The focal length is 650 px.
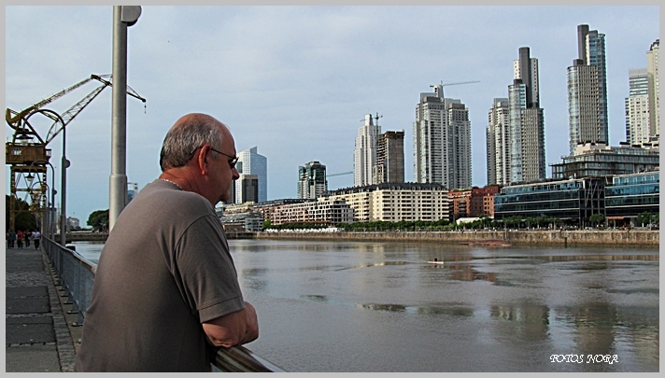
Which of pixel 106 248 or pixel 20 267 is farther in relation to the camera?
pixel 20 267

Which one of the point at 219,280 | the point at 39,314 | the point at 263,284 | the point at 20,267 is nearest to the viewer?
the point at 219,280

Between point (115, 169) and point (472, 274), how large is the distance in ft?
118

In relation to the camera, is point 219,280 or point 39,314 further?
point 39,314

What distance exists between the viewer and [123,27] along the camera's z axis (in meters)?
6.71

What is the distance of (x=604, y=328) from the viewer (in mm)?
19828

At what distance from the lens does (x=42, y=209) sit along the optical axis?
5144 centimetres

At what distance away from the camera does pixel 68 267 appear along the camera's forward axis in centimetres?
1273

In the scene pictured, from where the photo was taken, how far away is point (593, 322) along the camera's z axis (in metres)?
21.1

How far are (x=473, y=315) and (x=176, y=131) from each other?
21081 millimetres

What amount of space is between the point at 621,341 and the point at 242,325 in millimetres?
17995

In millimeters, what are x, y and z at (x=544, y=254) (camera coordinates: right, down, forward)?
(22275, 6884, 68000)

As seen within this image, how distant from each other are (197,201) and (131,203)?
1.06ft

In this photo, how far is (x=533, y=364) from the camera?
15.2m

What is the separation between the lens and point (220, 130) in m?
2.73

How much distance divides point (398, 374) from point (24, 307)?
24.8 feet

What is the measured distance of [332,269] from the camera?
48000 mm

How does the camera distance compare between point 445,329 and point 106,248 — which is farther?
point 445,329

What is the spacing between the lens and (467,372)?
14.3 meters

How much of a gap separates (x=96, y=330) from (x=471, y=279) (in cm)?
3620

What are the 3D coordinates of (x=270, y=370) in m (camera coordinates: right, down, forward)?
(-0.22, 0.63, 2.24)

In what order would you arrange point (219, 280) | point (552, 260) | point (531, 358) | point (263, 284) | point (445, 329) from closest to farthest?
point (219, 280), point (531, 358), point (445, 329), point (263, 284), point (552, 260)

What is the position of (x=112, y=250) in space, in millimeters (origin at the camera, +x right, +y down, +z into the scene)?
(-836, 234, 2455)
